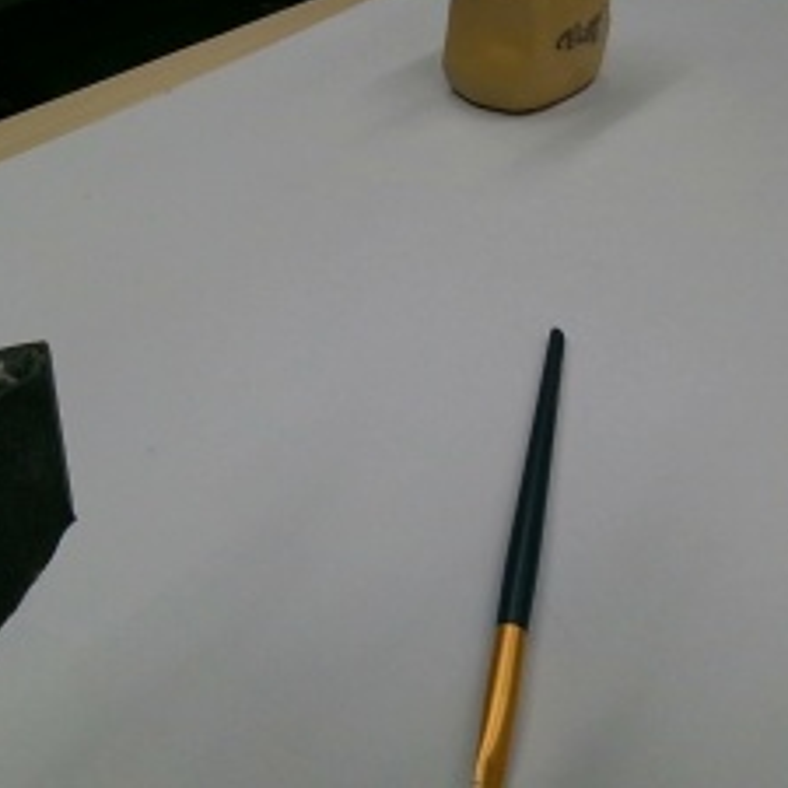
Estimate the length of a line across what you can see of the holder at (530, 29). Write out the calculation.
Real span ≈ 7.6 cm
Edges: (449, 21), (606, 35)
Span in pixels = sqrt((606 - 449)^2 + (35 - 21)^2) = 158 px
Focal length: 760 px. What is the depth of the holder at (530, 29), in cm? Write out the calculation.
Distance = focal length * real span / span in pixels = 760 * 7.6 / 158 = 36.6 cm
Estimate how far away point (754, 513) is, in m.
0.195
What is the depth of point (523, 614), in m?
0.175
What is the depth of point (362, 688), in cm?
16.8
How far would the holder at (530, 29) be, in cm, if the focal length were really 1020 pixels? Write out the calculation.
Distance = focal length * real span / span in pixels = 1020 * 7.6 / 158 = 49.1 cm
